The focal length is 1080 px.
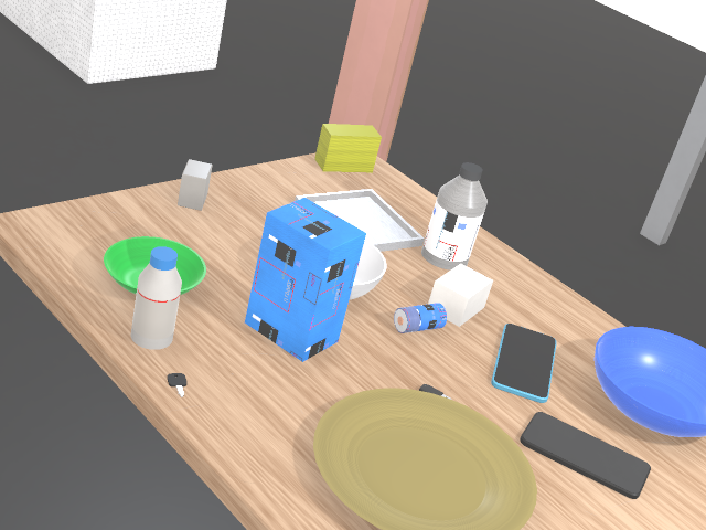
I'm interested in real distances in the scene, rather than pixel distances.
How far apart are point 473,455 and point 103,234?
1.900ft

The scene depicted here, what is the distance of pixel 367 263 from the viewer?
4.836 feet

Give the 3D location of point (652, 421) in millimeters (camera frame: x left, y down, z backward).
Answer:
(-351, 183, -1288)

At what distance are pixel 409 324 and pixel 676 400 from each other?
355mm

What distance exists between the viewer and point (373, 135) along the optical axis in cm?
174.5

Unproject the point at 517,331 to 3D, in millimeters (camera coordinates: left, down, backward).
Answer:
(-218, 89, -1449)

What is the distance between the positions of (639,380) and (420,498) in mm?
420

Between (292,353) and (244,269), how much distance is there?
0.187 m

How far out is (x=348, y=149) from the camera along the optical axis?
1.736 m

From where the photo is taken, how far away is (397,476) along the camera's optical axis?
1.161 meters

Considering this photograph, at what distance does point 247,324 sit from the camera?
1339 millimetres

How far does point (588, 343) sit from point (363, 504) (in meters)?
0.506

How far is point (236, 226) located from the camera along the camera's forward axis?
1.536 m

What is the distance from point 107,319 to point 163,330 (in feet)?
0.278

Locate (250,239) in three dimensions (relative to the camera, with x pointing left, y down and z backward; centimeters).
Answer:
(14.3, -3.6, -151.7)

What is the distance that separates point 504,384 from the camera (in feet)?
4.397

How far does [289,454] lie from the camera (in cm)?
115.8

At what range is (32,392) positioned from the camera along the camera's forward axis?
2459 millimetres
